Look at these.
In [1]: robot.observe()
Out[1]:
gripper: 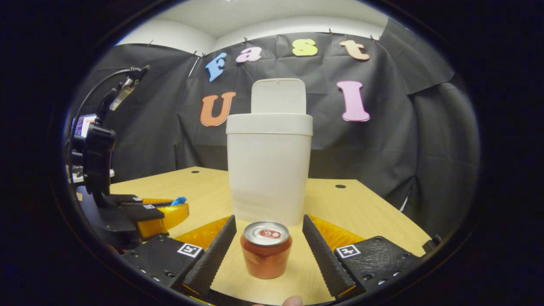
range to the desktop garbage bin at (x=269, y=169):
287 mm
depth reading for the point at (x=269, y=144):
280 mm
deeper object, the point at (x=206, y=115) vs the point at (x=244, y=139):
the point at (x=206, y=115)
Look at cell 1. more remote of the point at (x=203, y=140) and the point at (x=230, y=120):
the point at (x=203, y=140)
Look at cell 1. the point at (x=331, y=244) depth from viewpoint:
78 mm
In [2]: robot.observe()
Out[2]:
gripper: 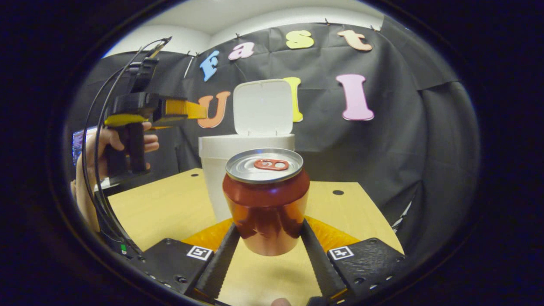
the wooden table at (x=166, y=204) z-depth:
409 mm
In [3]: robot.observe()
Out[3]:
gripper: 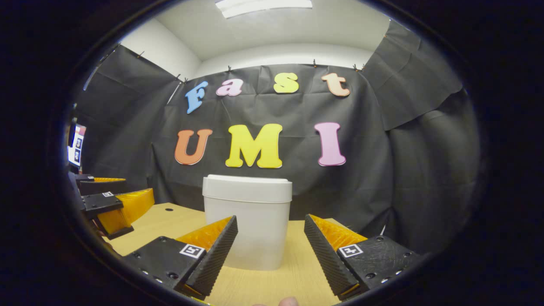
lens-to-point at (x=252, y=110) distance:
893 mm
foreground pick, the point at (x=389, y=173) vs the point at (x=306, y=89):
the point at (x=389, y=173)
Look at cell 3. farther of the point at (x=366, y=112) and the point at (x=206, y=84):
the point at (x=206, y=84)
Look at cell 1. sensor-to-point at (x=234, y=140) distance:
290 mm
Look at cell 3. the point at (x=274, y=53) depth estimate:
1505 mm
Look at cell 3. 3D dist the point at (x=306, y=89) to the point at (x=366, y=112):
466 mm
